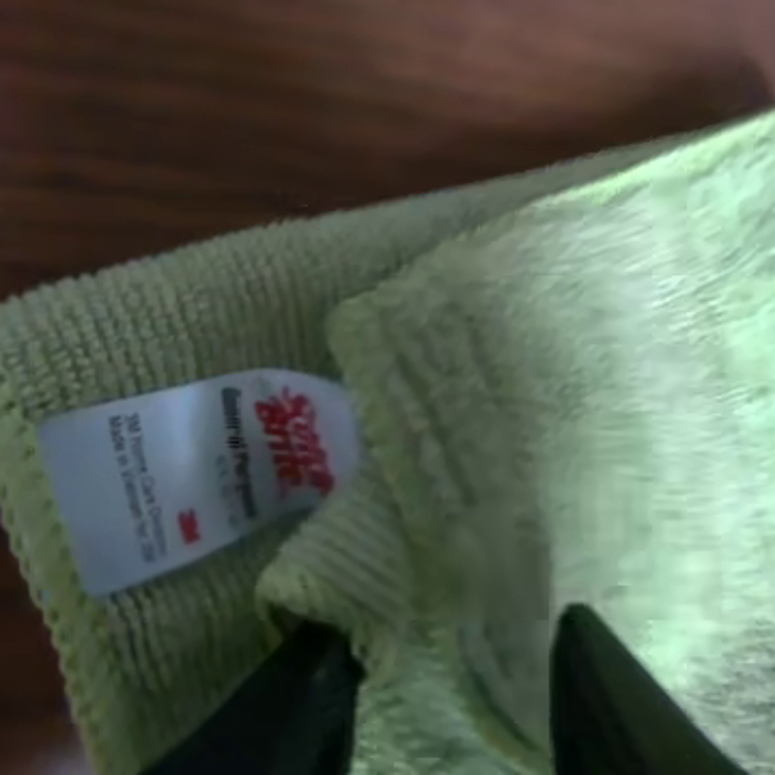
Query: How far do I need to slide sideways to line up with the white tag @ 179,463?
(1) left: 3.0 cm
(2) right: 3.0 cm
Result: (1)
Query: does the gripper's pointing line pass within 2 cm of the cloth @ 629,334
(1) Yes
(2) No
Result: (2)
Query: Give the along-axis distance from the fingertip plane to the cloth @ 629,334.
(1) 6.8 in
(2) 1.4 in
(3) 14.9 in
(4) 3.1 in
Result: (2)
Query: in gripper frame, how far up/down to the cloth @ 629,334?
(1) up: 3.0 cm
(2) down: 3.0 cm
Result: (1)
